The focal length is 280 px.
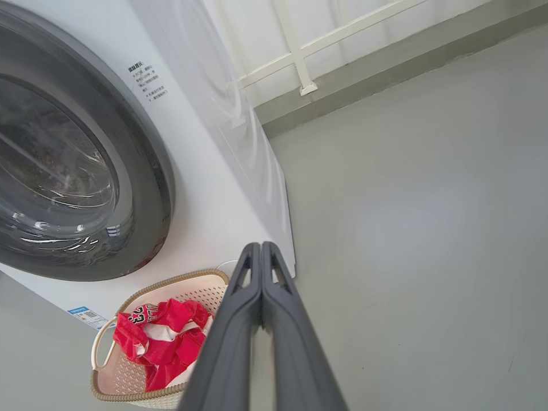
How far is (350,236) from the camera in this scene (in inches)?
27.05

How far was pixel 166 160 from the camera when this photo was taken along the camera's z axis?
0.414m

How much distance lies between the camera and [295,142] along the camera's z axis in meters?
1.169

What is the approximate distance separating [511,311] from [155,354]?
0.601m

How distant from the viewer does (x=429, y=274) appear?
53.6 centimetres

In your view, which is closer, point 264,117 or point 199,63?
point 199,63

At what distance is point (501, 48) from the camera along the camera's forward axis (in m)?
1.048

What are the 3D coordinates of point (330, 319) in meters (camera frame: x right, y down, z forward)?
(0.110, 0.225, 0.543)

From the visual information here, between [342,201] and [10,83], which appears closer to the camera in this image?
[10,83]

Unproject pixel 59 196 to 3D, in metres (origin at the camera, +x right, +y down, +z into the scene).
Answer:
(-0.422, -0.019, 0.517)

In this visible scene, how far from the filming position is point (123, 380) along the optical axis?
0.510 meters

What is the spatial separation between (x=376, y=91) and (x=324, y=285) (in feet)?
2.933

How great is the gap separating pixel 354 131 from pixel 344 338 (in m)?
0.752

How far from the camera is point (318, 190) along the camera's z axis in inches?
34.18

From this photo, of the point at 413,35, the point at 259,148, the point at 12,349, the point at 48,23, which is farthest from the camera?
the point at 413,35

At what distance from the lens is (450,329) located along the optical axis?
450mm

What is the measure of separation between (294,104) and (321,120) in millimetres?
141

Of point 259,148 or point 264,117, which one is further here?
point 264,117

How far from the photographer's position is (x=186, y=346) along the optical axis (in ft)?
1.677

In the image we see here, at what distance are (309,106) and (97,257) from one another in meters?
0.984

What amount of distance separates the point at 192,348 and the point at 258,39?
1189 millimetres

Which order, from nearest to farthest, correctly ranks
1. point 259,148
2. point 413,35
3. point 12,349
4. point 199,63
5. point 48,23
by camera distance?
1. point 48,23
2. point 199,63
3. point 259,148
4. point 12,349
5. point 413,35

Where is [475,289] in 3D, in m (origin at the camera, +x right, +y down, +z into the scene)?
(0.342, 0.143, 0.484)
